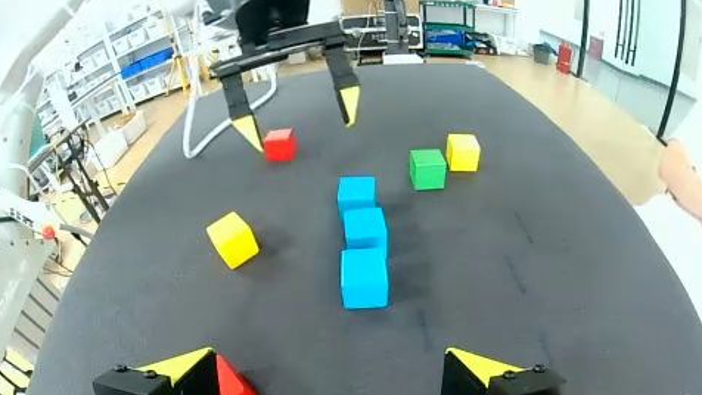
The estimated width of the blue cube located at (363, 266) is 2.9 cm.
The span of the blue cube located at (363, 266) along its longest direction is 4.1 cm.
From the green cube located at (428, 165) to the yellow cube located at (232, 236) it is 18.6 cm.
